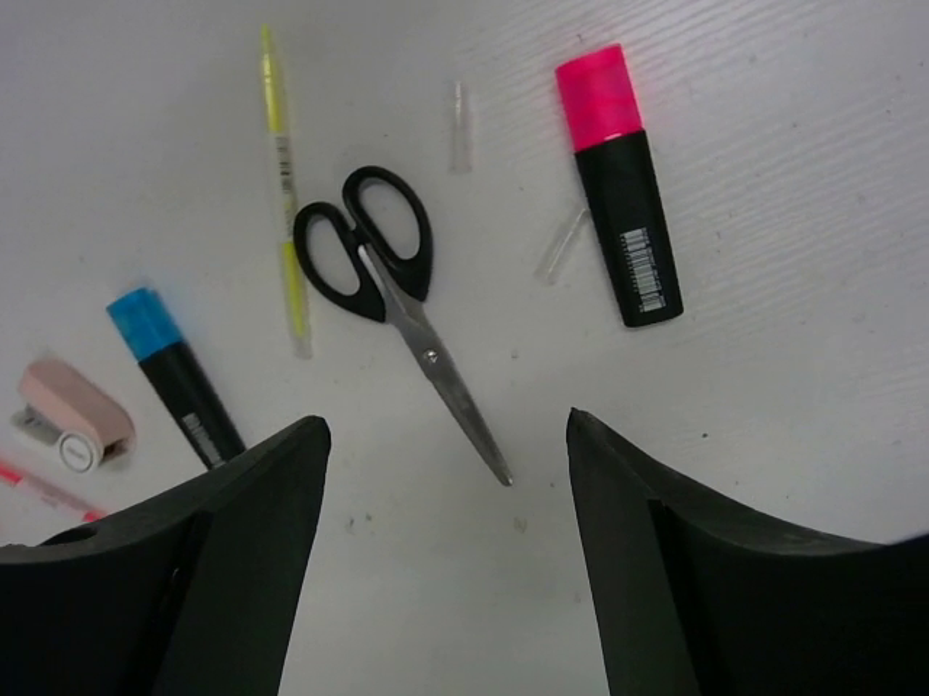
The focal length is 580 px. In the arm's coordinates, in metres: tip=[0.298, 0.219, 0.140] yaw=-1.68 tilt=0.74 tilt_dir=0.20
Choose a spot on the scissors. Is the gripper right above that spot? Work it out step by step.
Scissors: pixel (392, 297)
Where the gripper would land: (525, 352)
Offset right in the picture ≈ -0.059 m
Offset up in the picture ≈ 0.024 m
Picture right, in the arm's axes = (cos(yaw), sin(yaw)) = (cos(-1.68), sin(-1.68)) = (-0.109, -0.994)
Picture up, in the arm's axes = (-sin(yaw), cos(yaw)) = (0.994, -0.109)
Move = offset right * picture right + offset up * picture up = -0.059 * (-0.109, -0.994) + 0.024 * (0.994, -0.109) = (0.030, 0.056) m
New position = tip + move = (0.298, 0.219) + (0.030, 0.056) = (0.328, 0.275) m
Length of the move = sqrt(0.030^2 + 0.056^2) = 0.064 m
Lined up (within 0.02 m)? 0.064 >= 0.02, so no
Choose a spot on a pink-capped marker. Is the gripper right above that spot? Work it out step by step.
Pink-capped marker: pixel (595, 83)
Where the gripper would land: (525, 352)
Offset right in the picture ≈ 0.029 m
Offset up in the picture ≈ 0.106 m
Picture right, in the arm's axes = (cos(yaw), sin(yaw)) = (cos(-1.68), sin(-1.68)) = (-0.109, -0.994)
Picture up, in the arm's axes = (-sin(yaw), cos(yaw)) = (0.994, -0.109)
Move = offset right * picture right + offset up * picture up = 0.029 * (-0.109, -0.994) + 0.106 * (0.994, -0.109) = (0.102, -0.040) m
New position = tip + move = (0.298, 0.219) + (0.102, -0.040) = (0.400, 0.179) m
Length of the move = sqrt(0.102^2 + (-0.040)^2) = 0.110 m
Lined up (within 0.02 m)? 0.110 >= 0.02, so no
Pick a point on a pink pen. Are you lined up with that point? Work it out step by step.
Pink pen: pixel (18, 479)
Where the gripper would land: (525, 352)
Offset right in the picture ≈ -0.313 m
Offset up in the picture ≈ -0.090 m
Picture right, in the arm's axes = (cos(yaw), sin(yaw)) = (cos(-1.68), sin(-1.68)) = (-0.109, -0.994)
Picture up, in the arm's axes = (-sin(yaw), cos(yaw)) = (0.994, -0.109)
Move = offset right * picture right + offset up * picture up = -0.313 * (-0.109, -0.994) + (-0.090) * (0.994, -0.109) = (-0.055, 0.321) m
New position = tip + move = (0.298, 0.219) + (-0.055, 0.321) = (0.243, 0.540) m
Length of the move = sqrt((-0.055)^2 + 0.321^2) = 0.326 m
Lined up (within 0.02 m)? 0.326 >= 0.02, so no
